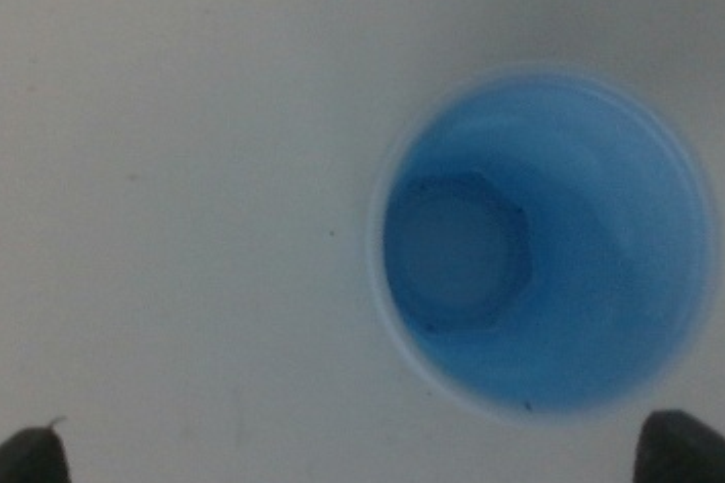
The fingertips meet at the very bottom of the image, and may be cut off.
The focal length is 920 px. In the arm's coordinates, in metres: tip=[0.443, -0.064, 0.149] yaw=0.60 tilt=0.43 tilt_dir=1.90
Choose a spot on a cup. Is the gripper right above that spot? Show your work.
Cup: at (547, 242)
Spot straight below the gripper: (283, 374)
Error right in the picture ≈ 0.073 m
Error up in the picture ≈ 0.034 m
Picture right, in the arm's axes = (cos(yaw), sin(yaw)) = (cos(0.60), sin(0.60)) = (0.825, 0.565)
Picture up, in the arm's axes = (-sin(yaw), cos(yaw)) = (-0.565, 0.825)
Move = error right × picture right + error up × picture up = 0.073 × (0.825, 0.565) + 0.034 × (-0.565, 0.825) = (0.041, 0.069) m
Target = tip + move = (0.443, -0.064) + (0.041, 0.069) = (0.484, 0.005) m
Length of the move = √(0.041² + 0.069²) = 0.080 m
Lined up (within 0.02 m)? 0.080 ≥ 0.02, so no
